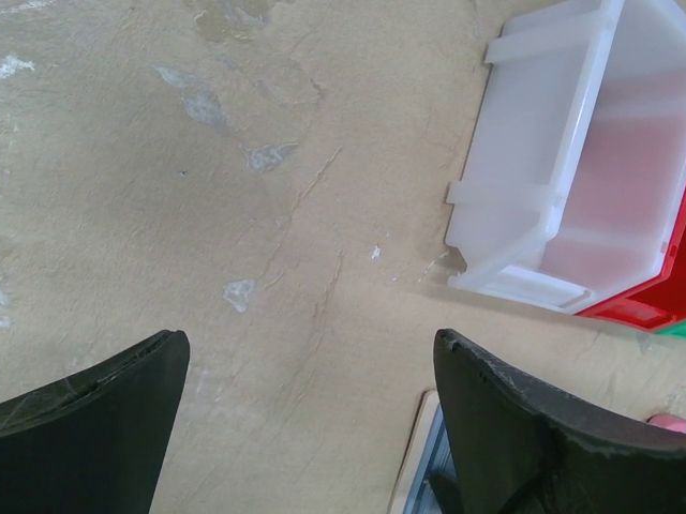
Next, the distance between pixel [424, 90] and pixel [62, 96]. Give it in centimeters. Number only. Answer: 18.8
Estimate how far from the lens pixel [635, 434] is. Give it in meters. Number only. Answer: 0.067
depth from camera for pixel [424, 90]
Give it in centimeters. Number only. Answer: 27.3
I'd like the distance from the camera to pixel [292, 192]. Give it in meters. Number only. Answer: 0.241
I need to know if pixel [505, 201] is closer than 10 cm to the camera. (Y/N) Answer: N.
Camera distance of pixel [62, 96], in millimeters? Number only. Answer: 183
